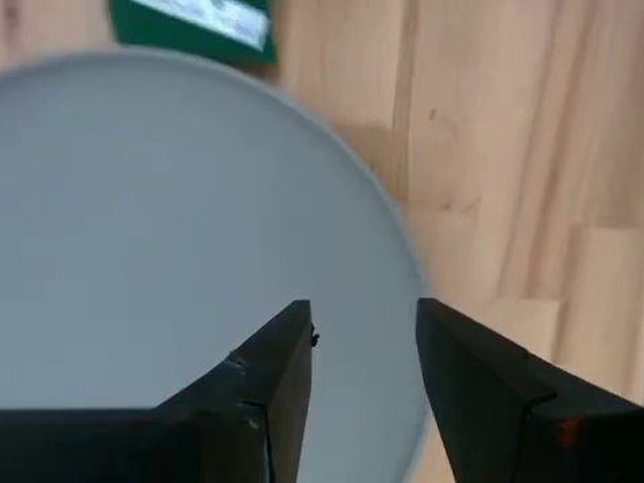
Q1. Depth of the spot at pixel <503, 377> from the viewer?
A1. Around 2.6 inches.

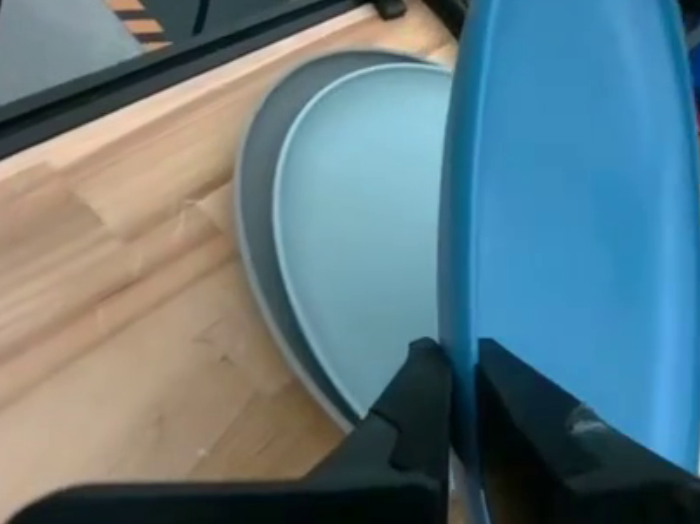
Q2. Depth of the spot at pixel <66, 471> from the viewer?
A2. Around 7.4 inches.

